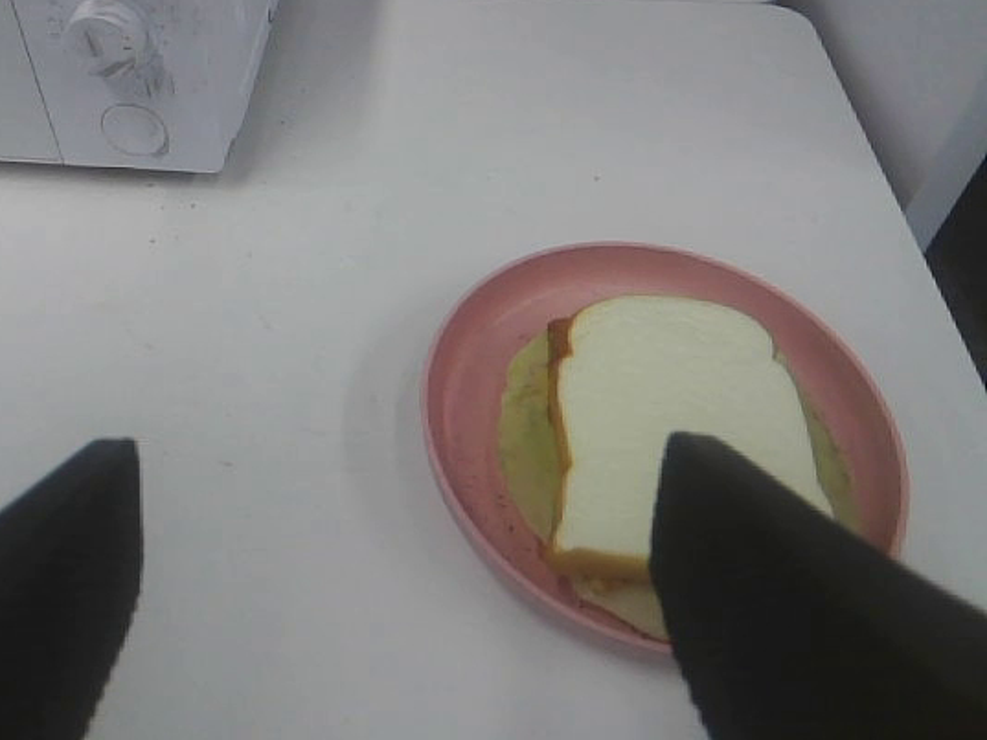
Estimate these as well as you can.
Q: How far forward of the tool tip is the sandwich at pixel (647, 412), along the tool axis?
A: ~23.5 cm
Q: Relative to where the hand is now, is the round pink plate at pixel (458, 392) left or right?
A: Right
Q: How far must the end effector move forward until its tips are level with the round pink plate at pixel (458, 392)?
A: ~28.5 cm
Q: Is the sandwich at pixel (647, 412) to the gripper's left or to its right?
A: Right
